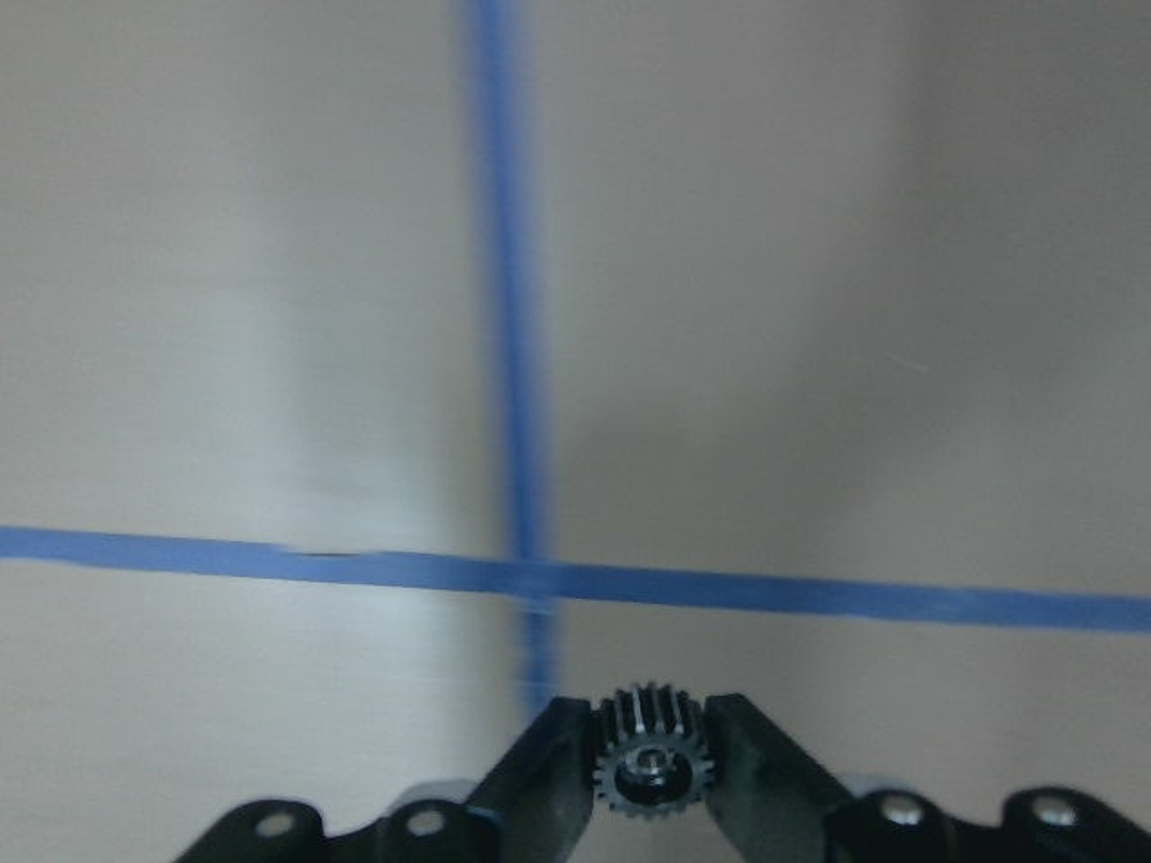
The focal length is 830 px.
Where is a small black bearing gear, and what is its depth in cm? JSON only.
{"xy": [653, 763], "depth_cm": 13.4}
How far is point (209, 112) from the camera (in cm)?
19.2
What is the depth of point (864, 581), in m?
0.21
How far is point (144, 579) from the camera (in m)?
0.23
